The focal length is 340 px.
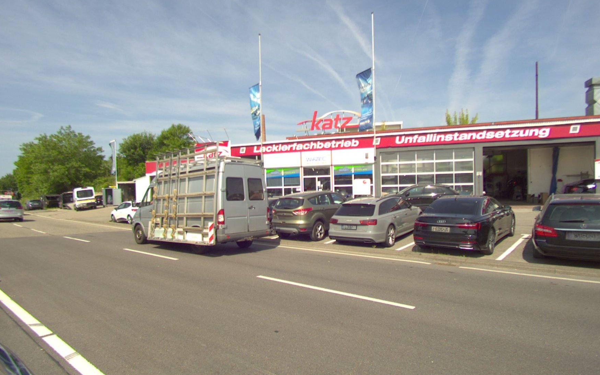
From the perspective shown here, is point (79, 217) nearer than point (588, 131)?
No

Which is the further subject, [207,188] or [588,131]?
[588,131]

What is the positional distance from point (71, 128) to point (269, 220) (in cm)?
5869

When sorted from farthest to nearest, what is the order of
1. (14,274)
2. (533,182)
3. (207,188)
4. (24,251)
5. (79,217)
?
(79,217)
(533,182)
(24,251)
(207,188)
(14,274)

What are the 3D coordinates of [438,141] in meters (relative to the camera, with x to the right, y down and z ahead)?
(8.15, -2.62, 20.61)

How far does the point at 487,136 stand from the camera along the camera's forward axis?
19928 millimetres

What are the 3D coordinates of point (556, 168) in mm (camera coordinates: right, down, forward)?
(17304, -1264, 23957)

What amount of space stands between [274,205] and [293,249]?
2.03 m

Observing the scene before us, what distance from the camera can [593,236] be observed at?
7.25 metres

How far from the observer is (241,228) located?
8.21 meters

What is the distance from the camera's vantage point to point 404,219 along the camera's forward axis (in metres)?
11.4

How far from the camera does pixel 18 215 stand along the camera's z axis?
2339cm

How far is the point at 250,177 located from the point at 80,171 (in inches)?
2253

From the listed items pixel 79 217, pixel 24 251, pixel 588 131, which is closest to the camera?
pixel 24 251

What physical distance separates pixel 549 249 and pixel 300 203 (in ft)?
22.8

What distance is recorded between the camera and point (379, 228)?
10117 mm

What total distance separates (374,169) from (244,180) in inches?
580

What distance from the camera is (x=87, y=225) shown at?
2273 centimetres

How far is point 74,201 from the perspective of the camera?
132 feet

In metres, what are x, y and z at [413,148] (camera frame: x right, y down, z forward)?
(6.83, -2.27, 21.03)

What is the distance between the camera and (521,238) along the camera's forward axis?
10675 mm

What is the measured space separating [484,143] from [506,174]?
17.5m

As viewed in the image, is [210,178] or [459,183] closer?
[210,178]
